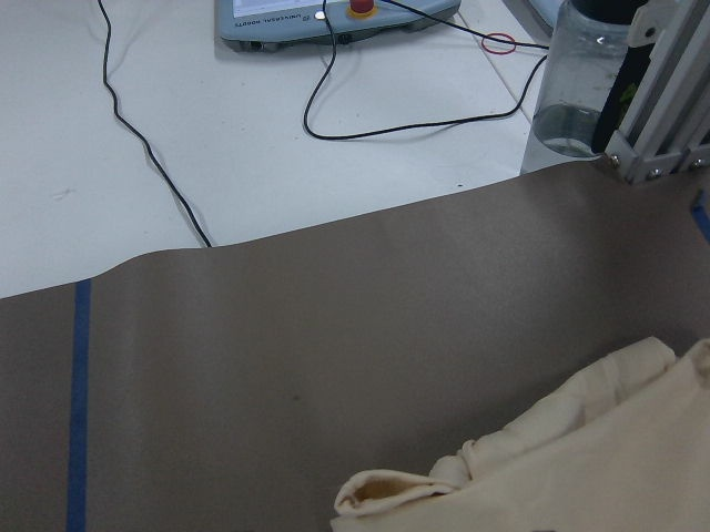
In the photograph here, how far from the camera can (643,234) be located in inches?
13.06

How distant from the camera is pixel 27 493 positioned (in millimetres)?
266

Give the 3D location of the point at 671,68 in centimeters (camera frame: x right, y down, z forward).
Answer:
(17.6, -11.2, 28.6)

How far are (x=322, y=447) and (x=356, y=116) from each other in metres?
0.39

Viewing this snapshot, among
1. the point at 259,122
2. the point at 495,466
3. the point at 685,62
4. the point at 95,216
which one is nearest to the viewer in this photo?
the point at 495,466

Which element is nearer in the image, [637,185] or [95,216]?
[637,185]

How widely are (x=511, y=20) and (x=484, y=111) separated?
17.2 cm

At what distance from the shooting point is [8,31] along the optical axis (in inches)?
27.53

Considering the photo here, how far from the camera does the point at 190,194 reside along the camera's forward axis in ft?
1.69

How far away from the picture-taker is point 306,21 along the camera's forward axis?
2.006 feet

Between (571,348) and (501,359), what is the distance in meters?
0.04

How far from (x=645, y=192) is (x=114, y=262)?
0.44 meters

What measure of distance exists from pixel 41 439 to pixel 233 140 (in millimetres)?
361

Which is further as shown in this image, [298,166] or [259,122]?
[259,122]

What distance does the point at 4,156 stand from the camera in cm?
56.2

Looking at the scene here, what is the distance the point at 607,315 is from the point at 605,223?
0.224 feet

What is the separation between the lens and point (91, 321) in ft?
1.05

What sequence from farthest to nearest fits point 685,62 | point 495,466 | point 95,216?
point 95,216 > point 685,62 > point 495,466

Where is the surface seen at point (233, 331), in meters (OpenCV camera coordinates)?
(-0.073, 0.038, 0.311)

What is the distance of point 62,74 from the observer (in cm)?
63.8

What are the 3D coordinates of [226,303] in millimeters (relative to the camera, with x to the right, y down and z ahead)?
(-80, 21, 322)

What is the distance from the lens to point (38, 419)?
28.8cm

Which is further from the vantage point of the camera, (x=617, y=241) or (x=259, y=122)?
(x=259, y=122)
